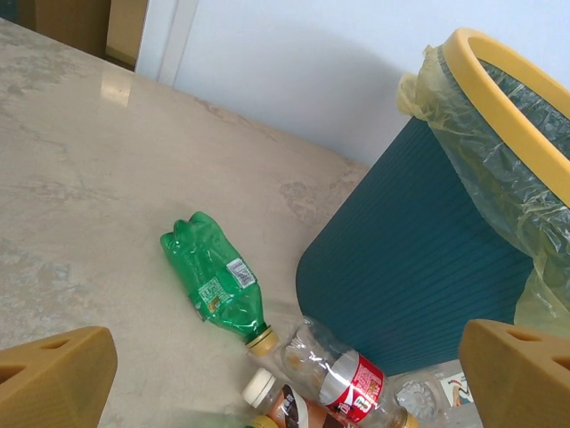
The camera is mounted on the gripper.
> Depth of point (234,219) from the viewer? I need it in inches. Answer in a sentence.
Point (234,219) appears at a camera distance of 17.9 inches.
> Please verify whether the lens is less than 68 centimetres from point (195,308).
Yes.
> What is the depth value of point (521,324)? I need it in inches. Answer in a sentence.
The z-distance from the camera to point (521,324) is 9.2 inches.
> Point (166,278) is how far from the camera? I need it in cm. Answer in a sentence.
In camera coordinates, point (166,278) has a depth of 36.4 centimetres.
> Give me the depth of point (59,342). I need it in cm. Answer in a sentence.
Point (59,342) has a depth from the camera of 8.2 centimetres.
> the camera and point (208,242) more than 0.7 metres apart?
No.
